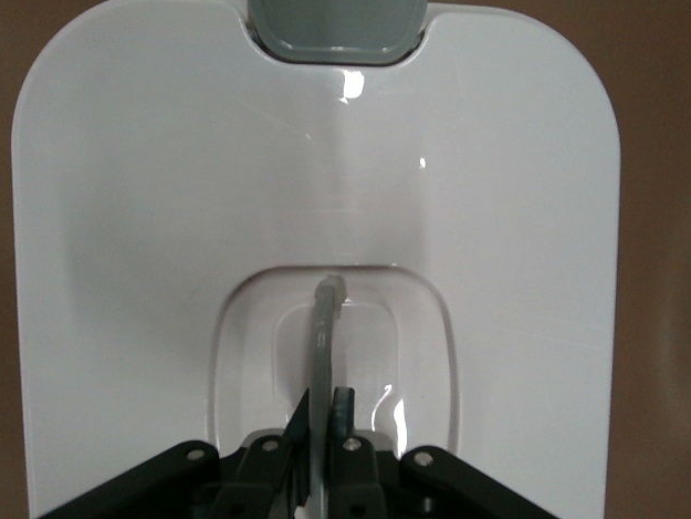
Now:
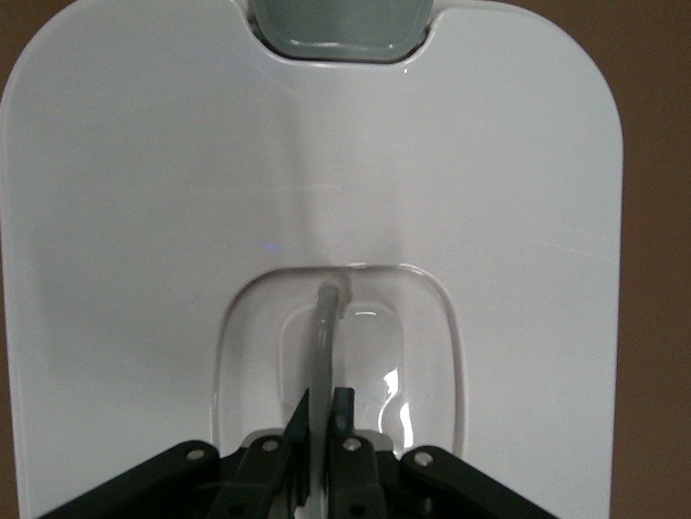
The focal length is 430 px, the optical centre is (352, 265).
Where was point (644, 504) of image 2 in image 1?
hidden
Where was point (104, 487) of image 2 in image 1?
on the gripper
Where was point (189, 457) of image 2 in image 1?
on the gripper
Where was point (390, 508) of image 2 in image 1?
on the gripper
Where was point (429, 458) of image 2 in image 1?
on the gripper
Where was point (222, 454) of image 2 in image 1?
on the gripper
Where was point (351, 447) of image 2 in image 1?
on the gripper
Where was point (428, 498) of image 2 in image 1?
on the gripper
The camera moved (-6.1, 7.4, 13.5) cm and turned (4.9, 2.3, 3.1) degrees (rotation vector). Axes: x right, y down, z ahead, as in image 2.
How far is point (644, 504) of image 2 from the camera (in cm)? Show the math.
In image 1: hidden, so can't triangulate
Estimated depth: about 26.4 cm
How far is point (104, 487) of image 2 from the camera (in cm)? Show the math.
In image 1: it moves with the camera, so can't triangulate
Estimated depth: about 10.0 cm
